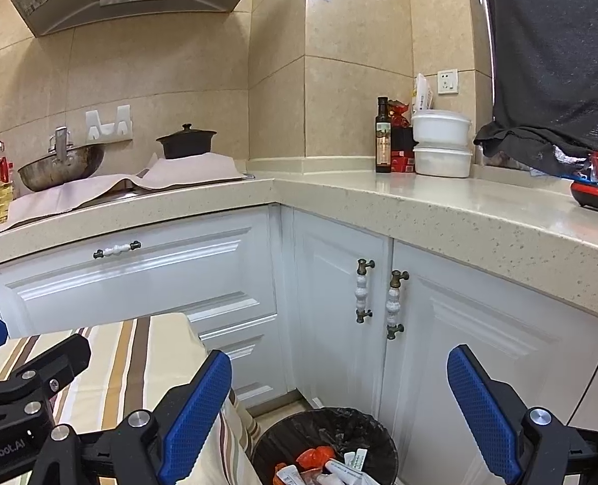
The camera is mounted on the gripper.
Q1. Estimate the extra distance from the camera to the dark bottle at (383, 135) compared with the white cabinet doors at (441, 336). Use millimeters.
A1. 460

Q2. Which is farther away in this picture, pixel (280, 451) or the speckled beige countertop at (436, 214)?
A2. pixel (280, 451)

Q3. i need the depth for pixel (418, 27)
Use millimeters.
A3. 906

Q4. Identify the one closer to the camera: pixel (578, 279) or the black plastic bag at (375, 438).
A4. pixel (578, 279)

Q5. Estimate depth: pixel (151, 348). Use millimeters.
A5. 458

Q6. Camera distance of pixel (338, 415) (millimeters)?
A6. 575

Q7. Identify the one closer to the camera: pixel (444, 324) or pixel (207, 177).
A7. pixel (444, 324)

